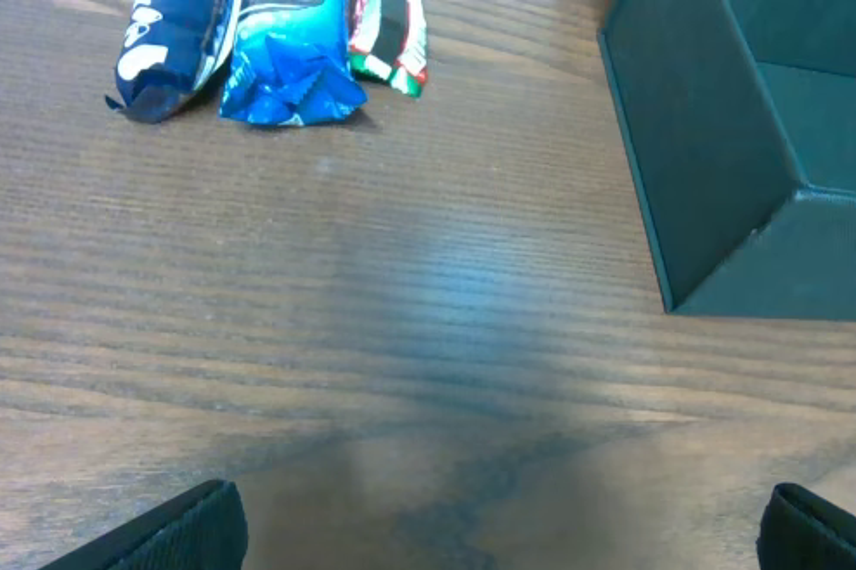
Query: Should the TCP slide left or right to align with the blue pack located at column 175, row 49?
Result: left
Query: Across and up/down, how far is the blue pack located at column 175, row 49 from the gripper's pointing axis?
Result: 0.118m to the left, then 0.069m up
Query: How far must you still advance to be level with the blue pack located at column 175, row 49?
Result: about 0.155m
